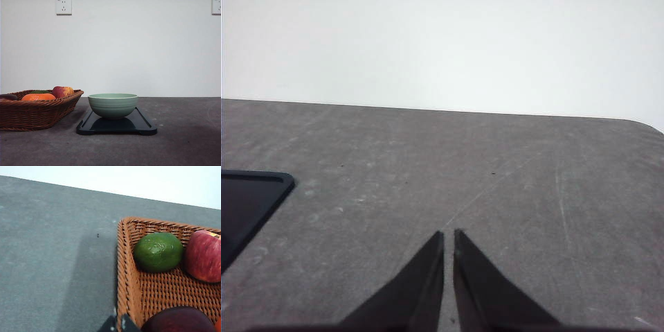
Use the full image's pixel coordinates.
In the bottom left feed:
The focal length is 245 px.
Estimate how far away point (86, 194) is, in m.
0.680
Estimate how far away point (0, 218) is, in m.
0.471
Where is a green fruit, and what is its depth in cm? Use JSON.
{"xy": [158, 252], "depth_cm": 33.6}
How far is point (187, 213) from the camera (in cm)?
66.9
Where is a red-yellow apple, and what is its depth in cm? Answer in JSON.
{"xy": [210, 256], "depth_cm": 33.1}
